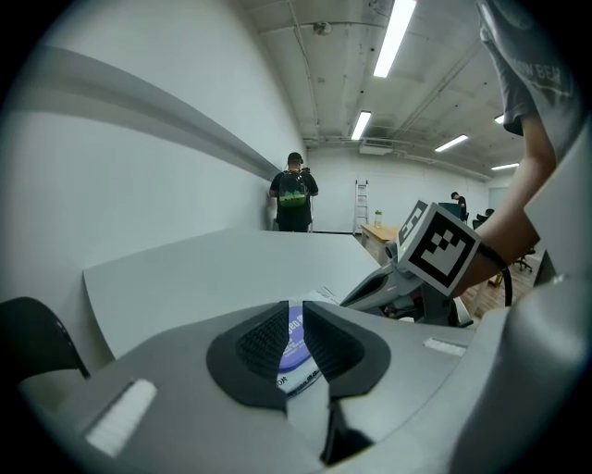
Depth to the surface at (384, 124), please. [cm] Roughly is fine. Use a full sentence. The surface at (384, 124) sits 256 cm from the camera.
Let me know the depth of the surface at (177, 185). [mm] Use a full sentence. The estimated depth of the surface at (177, 185) from the camera is 607 mm.
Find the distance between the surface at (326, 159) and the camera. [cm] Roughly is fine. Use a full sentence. The camera sees the surface at (326, 159) at a depth of 388 cm.
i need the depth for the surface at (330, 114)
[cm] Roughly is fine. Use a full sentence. Measured from the camera, the surface at (330, 114) is 246 cm away.
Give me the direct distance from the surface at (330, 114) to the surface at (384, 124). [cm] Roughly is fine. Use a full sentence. The surface at (330, 114) and the surface at (384, 124) are 143 cm apart.
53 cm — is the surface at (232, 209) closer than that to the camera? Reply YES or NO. NO
